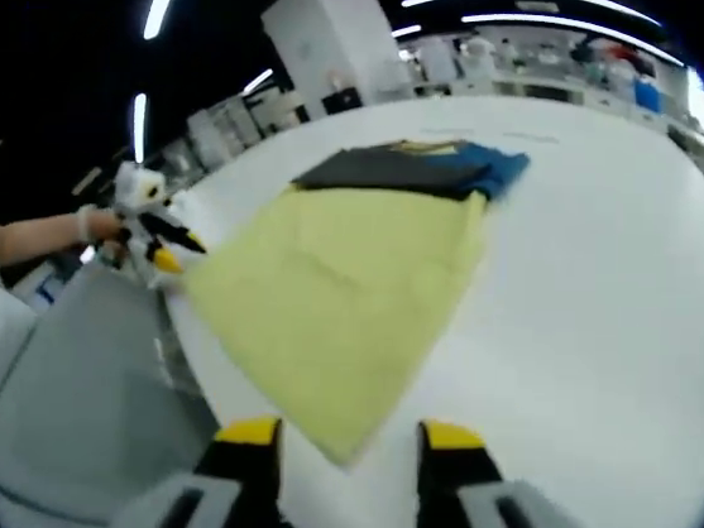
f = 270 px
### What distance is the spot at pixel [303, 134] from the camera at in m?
approximately 1.085 meters

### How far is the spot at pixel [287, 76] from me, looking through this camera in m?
approximately 2.777 meters

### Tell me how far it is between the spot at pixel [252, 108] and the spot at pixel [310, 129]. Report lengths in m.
approximately 5.306 meters

